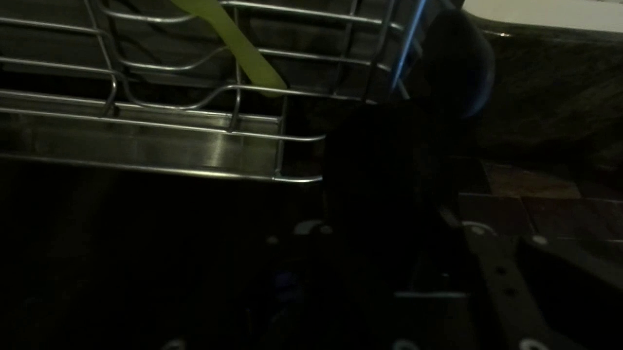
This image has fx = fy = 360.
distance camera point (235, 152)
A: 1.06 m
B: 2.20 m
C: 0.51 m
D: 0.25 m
D
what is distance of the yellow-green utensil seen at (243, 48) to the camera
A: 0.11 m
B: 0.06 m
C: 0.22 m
C
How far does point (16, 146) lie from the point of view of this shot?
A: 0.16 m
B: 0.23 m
B
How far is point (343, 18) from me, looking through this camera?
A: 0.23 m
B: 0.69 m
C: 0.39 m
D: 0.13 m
A
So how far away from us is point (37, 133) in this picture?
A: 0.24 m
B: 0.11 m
A
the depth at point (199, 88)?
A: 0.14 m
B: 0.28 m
B
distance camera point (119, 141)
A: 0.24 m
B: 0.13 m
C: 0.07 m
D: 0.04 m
A
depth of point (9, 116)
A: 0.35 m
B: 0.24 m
B
